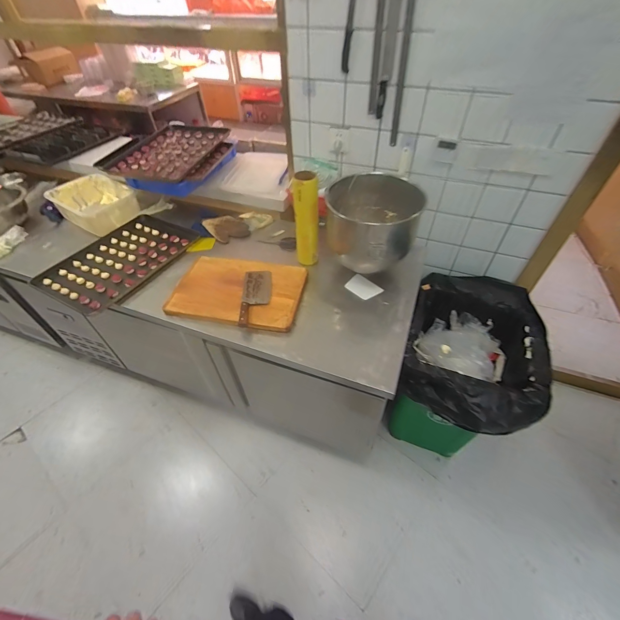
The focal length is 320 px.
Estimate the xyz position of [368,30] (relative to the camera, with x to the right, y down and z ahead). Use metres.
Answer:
(0.195, -0.927, 1.049)

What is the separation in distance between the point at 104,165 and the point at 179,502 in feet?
5.36

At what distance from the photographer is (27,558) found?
1325 mm

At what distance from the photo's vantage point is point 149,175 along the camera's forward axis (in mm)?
1442

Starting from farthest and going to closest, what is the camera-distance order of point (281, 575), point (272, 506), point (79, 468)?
point (79, 468) > point (272, 506) > point (281, 575)

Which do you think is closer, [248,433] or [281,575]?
[281,575]

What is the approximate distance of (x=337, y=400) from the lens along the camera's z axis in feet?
5.10

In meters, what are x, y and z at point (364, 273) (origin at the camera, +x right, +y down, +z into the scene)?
(0.215, -0.142, 1.248)

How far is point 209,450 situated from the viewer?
1.59 m

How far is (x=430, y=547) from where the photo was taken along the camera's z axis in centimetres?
128.8

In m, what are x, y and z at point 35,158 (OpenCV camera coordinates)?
(-1.582, -0.869, 1.819)

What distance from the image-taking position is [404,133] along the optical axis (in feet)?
4.02

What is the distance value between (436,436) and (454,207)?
103.8 cm

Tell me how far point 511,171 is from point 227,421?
1691 millimetres

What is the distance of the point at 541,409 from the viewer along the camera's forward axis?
960 mm

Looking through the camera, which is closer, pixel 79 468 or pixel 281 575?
pixel 281 575

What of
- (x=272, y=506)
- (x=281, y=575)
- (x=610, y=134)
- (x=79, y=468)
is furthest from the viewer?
(x=79, y=468)

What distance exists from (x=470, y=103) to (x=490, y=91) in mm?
62

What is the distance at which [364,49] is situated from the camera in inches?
42.80

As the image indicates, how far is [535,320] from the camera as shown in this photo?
3.808ft

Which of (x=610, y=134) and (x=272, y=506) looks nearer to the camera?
(x=610, y=134)

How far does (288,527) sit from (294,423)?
0.44m

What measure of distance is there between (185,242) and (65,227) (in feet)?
2.51
